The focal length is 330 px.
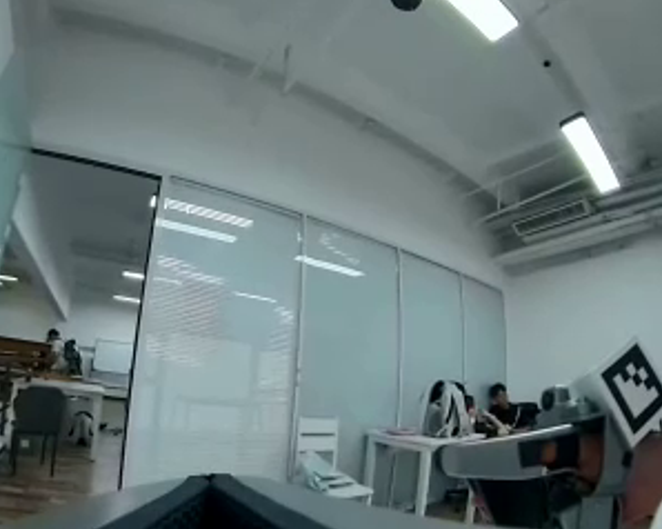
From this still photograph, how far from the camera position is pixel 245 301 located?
7.266ft

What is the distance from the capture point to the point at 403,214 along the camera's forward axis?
11.706ft

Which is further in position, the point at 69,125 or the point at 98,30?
the point at 98,30

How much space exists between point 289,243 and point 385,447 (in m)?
1.87

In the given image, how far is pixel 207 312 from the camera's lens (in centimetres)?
201.7

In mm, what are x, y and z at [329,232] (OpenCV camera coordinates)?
(-5, -266, 2865)

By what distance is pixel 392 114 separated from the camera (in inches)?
121.83

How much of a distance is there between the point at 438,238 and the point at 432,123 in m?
1.20

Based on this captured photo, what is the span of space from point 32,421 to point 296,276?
240.5 cm

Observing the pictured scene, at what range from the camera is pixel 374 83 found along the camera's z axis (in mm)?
2915

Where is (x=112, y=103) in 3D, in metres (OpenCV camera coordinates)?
(-1.424, -1.205, 1.927)

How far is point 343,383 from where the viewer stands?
2.58 meters

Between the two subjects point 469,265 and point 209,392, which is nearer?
point 209,392

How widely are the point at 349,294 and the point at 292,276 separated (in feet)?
1.86

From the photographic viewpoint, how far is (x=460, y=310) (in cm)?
388.9

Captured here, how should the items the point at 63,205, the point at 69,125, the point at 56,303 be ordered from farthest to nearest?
1. the point at 56,303
2. the point at 63,205
3. the point at 69,125

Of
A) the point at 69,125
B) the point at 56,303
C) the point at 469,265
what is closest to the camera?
the point at 69,125

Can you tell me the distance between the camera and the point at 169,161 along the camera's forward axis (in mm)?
2098

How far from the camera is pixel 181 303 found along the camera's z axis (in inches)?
75.38

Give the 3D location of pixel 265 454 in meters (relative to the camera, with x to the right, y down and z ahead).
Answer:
(-0.374, 1.280, 2.031)

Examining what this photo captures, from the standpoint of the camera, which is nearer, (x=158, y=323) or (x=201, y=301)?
(x=158, y=323)

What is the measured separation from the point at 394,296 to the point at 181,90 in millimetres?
2502

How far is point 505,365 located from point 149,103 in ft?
16.04
